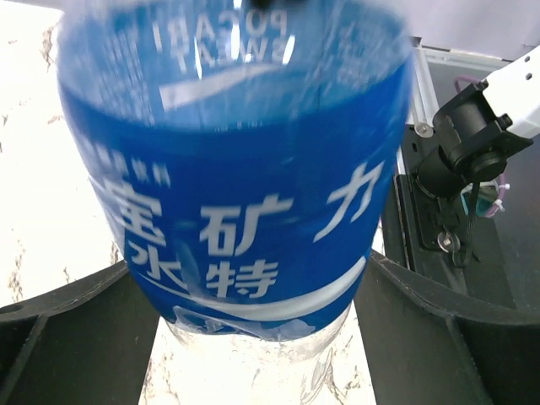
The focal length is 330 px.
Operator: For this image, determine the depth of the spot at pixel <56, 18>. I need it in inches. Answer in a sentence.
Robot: Judging by eye, the spot at pixel <56, 18> is 19.7 inches from the camera.
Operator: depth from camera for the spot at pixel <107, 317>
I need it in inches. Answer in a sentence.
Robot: The camera sees the spot at pixel <107, 317> at a depth of 3.7 inches.
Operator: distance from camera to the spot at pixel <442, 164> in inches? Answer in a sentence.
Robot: The z-distance from the camera to the spot at pixel <442, 164> is 15.7 inches.
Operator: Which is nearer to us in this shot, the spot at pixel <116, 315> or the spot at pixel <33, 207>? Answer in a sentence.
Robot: In the depth comparison of the spot at pixel <116, 315> and the spot at pixel <33, 207>, the closer one is the spot at pixel <116, 315>.
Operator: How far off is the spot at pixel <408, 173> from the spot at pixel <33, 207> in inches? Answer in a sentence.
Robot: Measured in 3D, the distance from the spot at pixel <33, 207> to the spot at pixel <408, 173> is 18.4 inches.
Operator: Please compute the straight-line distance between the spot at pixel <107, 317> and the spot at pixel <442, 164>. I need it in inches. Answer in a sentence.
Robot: The distance of the spot at pixel <107, 317> from the spot at pixel <442, 164> is about 16.0 inches.
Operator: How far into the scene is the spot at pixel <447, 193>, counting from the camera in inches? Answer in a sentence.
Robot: The depth at the spot at pixel <447, 193> is 16.7 inches.
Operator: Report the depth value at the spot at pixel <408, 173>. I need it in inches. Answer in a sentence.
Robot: Along the camera's viewing axis, the spot at pixel <408, 173> is 18.1 inches out.
